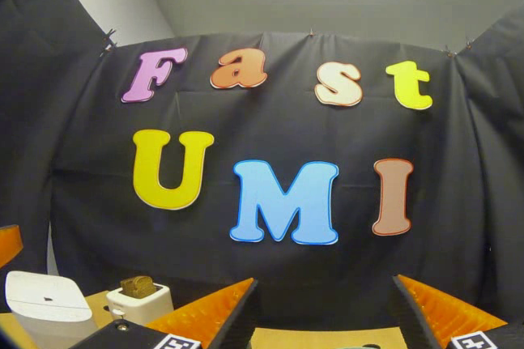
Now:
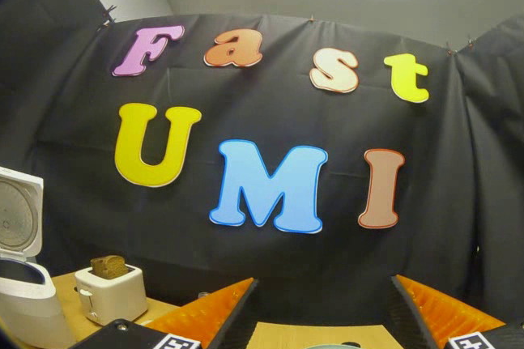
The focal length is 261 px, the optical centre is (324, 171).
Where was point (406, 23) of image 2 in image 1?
[405, 29]
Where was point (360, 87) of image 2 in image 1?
[365, 98]
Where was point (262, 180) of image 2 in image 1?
[278, 197]
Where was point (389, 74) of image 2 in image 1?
[392, 84]
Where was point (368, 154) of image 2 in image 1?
[377, 164]
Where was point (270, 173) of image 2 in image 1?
[285, 190]
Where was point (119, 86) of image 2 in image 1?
[129, 112]
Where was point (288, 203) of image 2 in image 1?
[304, 217]
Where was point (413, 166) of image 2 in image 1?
[422, 173]
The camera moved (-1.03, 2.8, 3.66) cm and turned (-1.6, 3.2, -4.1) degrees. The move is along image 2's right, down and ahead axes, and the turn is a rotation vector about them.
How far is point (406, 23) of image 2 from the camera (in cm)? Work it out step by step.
In image 1: (405, 29)
Lens distortion: too large to triangulate
Depth ≈ 198.7 cm
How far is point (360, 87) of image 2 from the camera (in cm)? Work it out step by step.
In image 1: (365, 98)
Lens distortion: too large to triangulate
Depth ≈ 95.8 cm
